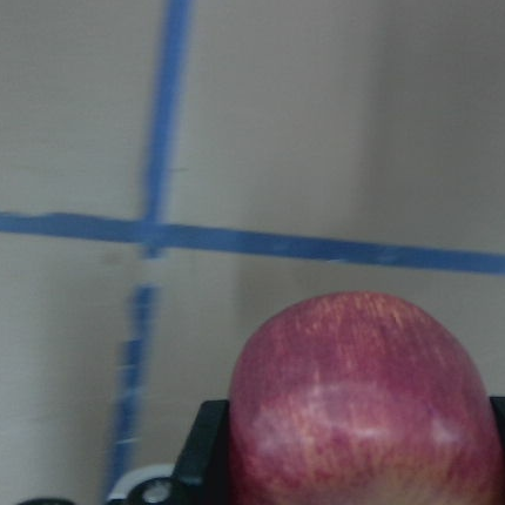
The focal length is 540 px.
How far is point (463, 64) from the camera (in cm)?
24.1
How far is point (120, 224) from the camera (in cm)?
22.6
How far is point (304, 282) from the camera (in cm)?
24.2
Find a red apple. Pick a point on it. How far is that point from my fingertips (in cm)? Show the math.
Where the fingertips would meet: at (356, 420), depth ≈ 16.0 cm
Red apple: at (362, 408), depth ≈ 13.1 cm
Ahead = object depth - fingertip depth = 13.1 - 16.0 = -2.9 cm
Right of the fingertips ≈ -0.1 cm
Down from the fingertips ≈ -1.4 cm
Total distance = √(ahead² + right² + down²) = √((-2.9)² + (-0.1)² + (-1.4)²) = 3.2 cm
